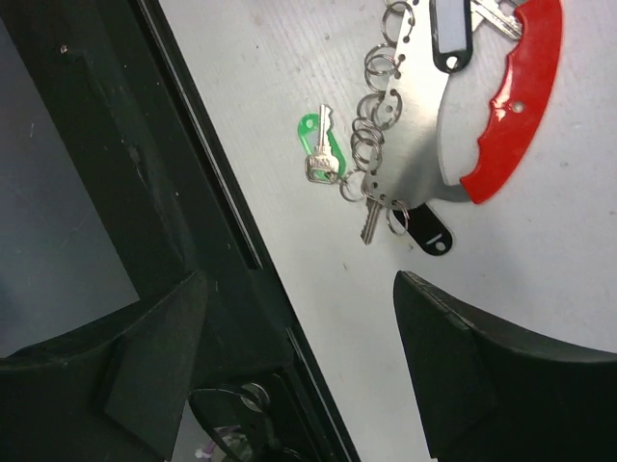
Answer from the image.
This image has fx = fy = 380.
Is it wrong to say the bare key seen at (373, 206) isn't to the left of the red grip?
Yes.
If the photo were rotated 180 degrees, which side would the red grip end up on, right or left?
Left.
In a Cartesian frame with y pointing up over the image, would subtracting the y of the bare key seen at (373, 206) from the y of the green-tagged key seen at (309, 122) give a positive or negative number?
Positive.
